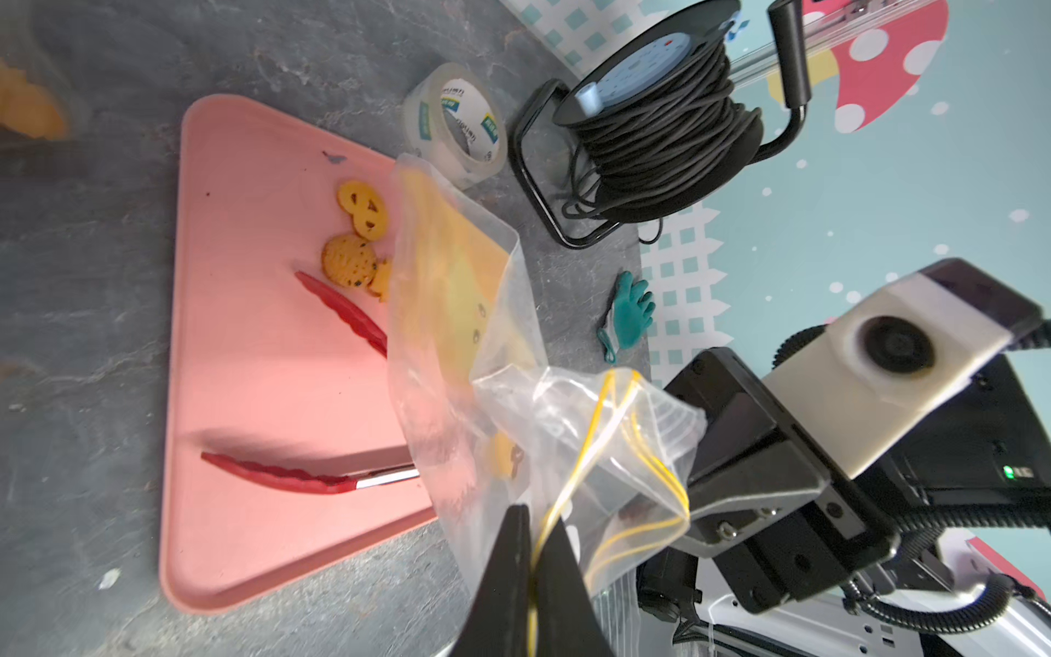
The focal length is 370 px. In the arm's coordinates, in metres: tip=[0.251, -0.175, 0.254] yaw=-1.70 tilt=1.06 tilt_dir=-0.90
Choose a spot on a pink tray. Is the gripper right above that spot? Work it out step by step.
Pink tray: at (279, 381)
Going straight down, the gripper lands at: (250, 452)
Offset right in the image ~ 0.011 m
Offset up in the image ~ 0.044 m
Image right, in the arm's axes = (cos(yaw), sin(yaw)) = (cos(-1.70), sin(-1.70)) = (-0.129, -0.992)
Image up, in the arm's axes = (-sin(yaw), cos(yaw)) = (0.992, -0.129)
Move = offset right * image right + offset up * image up = 0.011 * (-0.129, -0.992) + 0.044 * (0.992, -0.129) = (0.042, -0.017) m
New position = tip + move = (0.251, -0.175) + (0.042, -0.017) = (0.293, -0.192) m
Length of the move = sqrt(0.042**2 + (-0.017)**2) = 0.045 m
Lined up (within 0.02 m)? 0.045 >= 0.02, so no
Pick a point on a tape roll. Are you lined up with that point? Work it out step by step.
Tape roll: at (443, 85)
Going straight down, the gripper lands at: (250, 452)
Offset right in the image ~ 0.100 m
Offset up in the image ~ 0.304 m
Image right, in the arm's axes = (cos(yaw), sin(yaw)) = (cos(-1.70), sin(-1.70)) = (-0.129, -0.992)
Image up, in the arm's axes = (-sin(yaw), cos(yaw)) = (0.992, -0.129)
Move = offset right * image right + offset up * image up = 0.100 * (-0.129, -0.992) + 0.304 * (0.992, -0.129) = (0.289, -0.138) m
New position = tip + move = (0.251, -0.175) + (0.289, -0.138) = (0.540, -0.313) m
Length of the move = sqrt(0.289**2 + (-0.138)**2) = 0.320 m
Lined up (within 0.02 m)? 0.320 >= 0.02, so no
